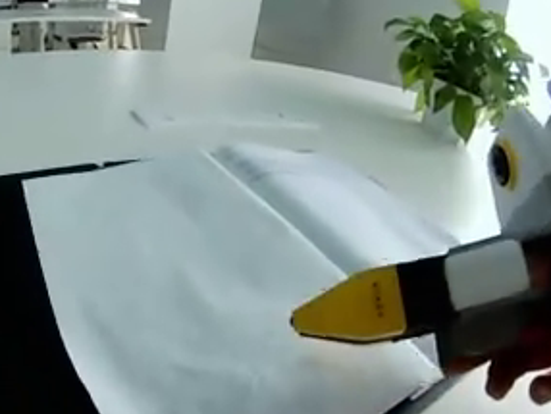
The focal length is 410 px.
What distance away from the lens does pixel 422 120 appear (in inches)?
37.34

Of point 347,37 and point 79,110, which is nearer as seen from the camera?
point 79,110

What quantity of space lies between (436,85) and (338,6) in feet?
8.47

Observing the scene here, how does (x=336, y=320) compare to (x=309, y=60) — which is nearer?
(x=336, y=320)

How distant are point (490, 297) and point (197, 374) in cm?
13.7

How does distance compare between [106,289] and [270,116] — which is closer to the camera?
[106,289]

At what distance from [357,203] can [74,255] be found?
0.26m

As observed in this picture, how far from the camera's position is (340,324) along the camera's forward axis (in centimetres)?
16.4

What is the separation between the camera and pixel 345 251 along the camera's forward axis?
0.30 m

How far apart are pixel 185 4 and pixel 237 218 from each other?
2741 mm

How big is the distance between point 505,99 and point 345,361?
0.76 metres

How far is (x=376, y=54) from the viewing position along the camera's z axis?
9.373 feet

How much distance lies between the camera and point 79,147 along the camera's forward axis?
0.38 m

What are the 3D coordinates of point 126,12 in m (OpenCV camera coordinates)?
(-0.967, -1.421, 2.524)

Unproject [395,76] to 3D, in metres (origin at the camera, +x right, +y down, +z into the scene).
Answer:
(0.907, -0.951, 2.775)

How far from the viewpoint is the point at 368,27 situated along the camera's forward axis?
112.53 inches

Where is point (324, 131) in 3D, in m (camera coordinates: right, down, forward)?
(0.079, -0.117, 0.628)

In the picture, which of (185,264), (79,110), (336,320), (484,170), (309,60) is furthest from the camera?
(309,60)

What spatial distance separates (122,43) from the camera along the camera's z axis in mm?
3264

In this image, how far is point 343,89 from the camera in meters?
1.09

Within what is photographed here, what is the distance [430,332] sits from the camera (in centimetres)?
15.2

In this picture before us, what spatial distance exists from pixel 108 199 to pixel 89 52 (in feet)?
2.49

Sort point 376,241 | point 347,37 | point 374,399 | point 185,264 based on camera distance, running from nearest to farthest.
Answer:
point 374,399, point 185,264, point 376,241, point 347,37
